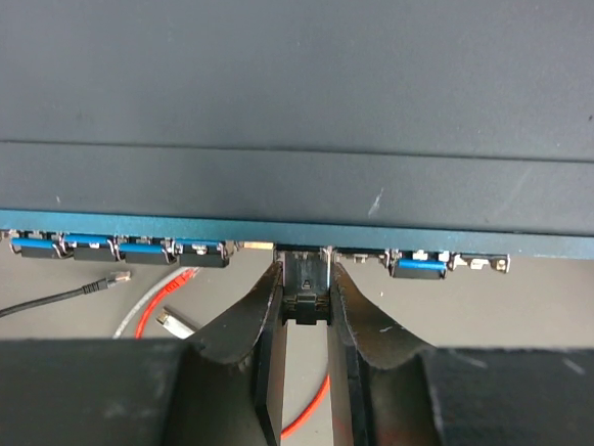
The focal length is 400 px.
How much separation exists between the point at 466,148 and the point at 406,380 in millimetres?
65

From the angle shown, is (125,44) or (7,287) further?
(7,287)

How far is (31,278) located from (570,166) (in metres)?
0.47

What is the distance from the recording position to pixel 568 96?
83 mm

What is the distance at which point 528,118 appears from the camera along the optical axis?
8.4 cm

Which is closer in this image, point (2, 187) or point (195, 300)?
point (2, 187)

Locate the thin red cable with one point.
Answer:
(313, 406)

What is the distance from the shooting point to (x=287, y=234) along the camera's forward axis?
0.297 feet

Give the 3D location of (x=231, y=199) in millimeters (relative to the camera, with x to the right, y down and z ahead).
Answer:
(-15, -5, 90)

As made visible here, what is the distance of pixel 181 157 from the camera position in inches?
3.53

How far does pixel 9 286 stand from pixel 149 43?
43.1 centimetres

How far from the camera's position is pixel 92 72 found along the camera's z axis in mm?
90

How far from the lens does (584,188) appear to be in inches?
3.30

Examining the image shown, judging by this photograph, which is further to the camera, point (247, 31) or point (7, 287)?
point (7, 287)

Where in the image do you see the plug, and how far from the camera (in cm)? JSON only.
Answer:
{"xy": [305, 299], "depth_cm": 12.3}

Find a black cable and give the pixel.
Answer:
[35,303]

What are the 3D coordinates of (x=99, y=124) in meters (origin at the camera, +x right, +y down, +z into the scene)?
(-0.045, -0.022, 0.091)

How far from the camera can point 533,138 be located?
0.08m

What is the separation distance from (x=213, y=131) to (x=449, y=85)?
0.171 ft

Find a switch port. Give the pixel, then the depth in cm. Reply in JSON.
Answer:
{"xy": [419, 266], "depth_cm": 9.5}

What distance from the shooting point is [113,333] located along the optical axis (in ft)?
1.32
